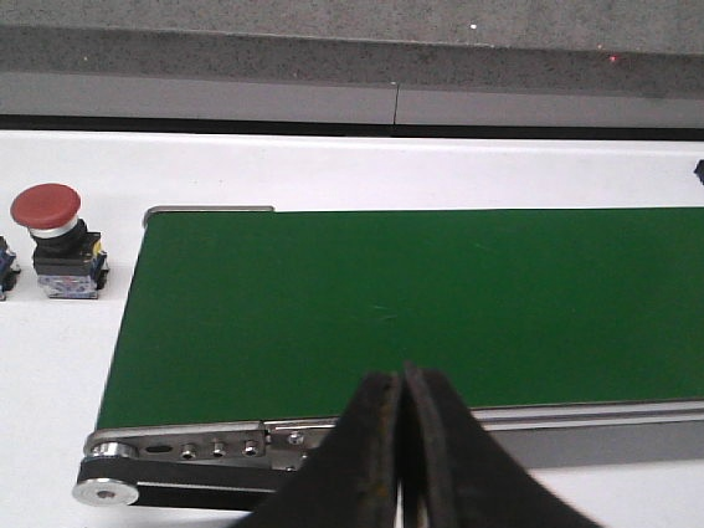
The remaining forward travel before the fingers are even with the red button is 271 millimetres.
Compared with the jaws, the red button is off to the left.
